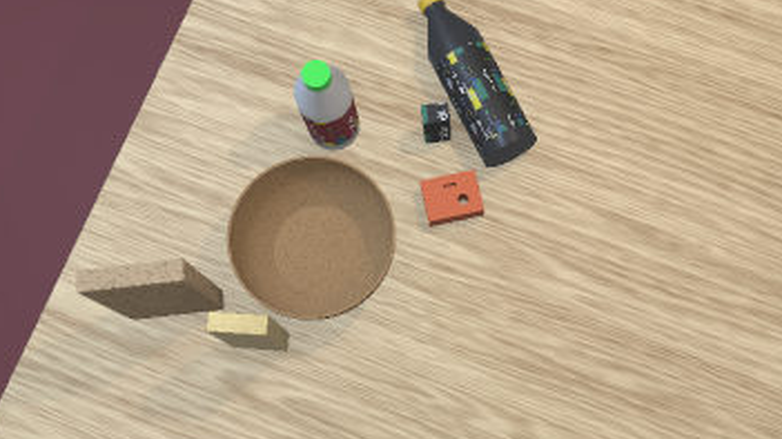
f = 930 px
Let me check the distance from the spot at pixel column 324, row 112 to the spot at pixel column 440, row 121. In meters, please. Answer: 0.130
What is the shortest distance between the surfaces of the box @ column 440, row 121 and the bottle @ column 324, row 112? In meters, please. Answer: 0.074
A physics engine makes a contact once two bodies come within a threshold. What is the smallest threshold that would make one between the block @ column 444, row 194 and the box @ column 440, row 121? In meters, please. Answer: 0.048
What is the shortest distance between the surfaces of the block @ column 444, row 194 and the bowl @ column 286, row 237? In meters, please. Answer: 0.044
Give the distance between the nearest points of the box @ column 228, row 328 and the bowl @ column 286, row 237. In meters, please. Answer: 0.011
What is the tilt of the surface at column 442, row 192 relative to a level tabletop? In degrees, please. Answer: 3
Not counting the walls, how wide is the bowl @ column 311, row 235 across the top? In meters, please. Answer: 0.176
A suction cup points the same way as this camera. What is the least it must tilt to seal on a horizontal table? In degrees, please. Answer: 16
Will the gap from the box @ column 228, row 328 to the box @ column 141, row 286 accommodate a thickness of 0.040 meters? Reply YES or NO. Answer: NO
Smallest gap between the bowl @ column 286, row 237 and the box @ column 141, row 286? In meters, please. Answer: 0.027
